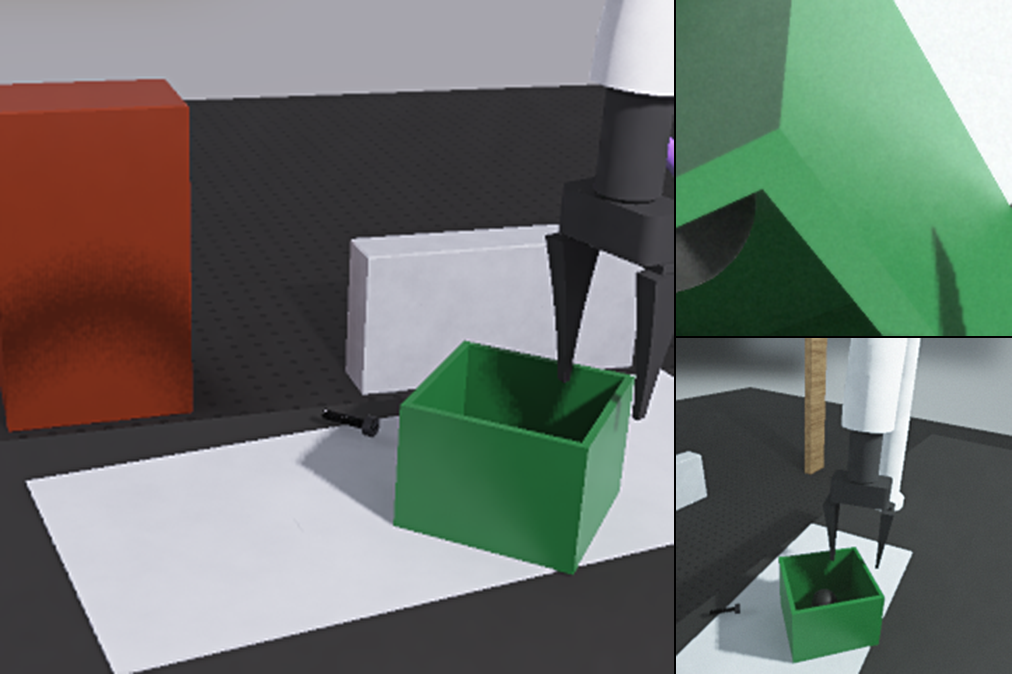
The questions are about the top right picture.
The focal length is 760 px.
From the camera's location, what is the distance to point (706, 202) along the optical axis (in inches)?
3.06

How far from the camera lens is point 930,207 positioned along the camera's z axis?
115 millimetres

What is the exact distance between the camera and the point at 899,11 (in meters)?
0.16

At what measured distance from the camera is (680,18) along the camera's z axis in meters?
0.11

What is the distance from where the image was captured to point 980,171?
174 millimetres

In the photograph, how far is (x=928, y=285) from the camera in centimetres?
9.7
